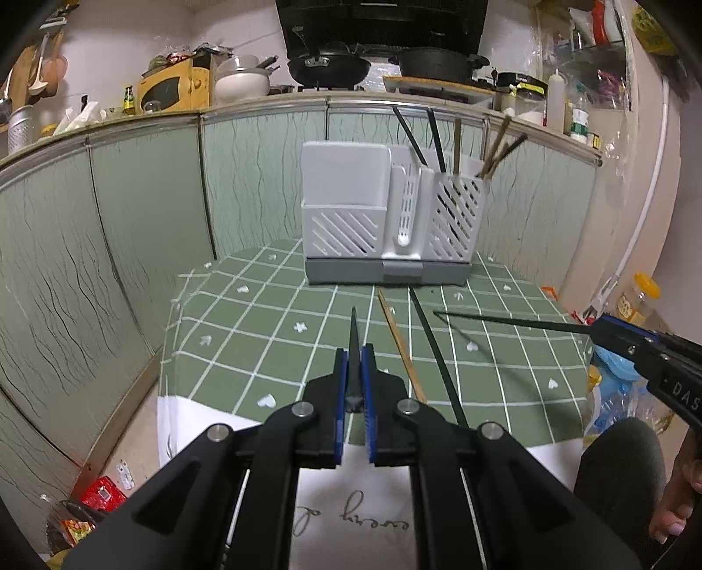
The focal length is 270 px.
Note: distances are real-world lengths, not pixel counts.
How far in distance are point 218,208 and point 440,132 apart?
2.511 feet

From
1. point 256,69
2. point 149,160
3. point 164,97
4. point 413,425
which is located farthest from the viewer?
point 164,97

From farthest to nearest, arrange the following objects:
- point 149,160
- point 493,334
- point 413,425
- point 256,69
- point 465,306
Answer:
point 256,69, point 149,160, point 465,306, point 493,334, point 413,425

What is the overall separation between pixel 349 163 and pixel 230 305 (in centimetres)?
22.8

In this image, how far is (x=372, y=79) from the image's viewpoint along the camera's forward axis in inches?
38.48

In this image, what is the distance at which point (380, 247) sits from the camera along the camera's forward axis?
343 millimetres

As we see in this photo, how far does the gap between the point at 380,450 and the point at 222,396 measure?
198 millimetres

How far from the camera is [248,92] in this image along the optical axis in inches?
24.52

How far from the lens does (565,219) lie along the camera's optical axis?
2.129ft

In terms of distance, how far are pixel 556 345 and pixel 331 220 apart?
33.4 cm

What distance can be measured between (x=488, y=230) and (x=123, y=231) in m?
1.029

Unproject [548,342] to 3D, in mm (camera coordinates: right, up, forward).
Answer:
(256, -66, 279)

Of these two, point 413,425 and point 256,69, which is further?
point 256,69

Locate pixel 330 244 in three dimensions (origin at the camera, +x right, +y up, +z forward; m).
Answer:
(-0.026, 0.061, 0.339)

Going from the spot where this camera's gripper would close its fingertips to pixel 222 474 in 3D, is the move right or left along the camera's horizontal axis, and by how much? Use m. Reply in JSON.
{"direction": "left", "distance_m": 0.032}

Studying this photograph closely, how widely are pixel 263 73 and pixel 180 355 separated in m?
0.858

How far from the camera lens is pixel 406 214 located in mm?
323

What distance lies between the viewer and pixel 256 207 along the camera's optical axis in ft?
2.704

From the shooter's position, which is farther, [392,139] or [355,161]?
[392,139]

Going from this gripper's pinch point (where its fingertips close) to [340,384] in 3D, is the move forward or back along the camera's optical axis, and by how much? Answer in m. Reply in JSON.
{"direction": "back", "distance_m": 0.039}

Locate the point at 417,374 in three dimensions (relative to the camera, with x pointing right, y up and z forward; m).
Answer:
(0.064, -0.079, 0.245)

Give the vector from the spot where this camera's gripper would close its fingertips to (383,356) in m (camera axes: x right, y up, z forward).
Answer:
(0.032, -0.029, 0.132)

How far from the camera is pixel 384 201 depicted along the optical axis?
313 mm

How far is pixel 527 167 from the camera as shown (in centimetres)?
59.8

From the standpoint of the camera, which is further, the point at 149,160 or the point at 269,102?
the point at 269,102

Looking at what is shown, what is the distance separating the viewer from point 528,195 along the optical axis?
64.3 centimetres

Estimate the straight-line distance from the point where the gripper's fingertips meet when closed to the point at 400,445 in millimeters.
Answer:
68
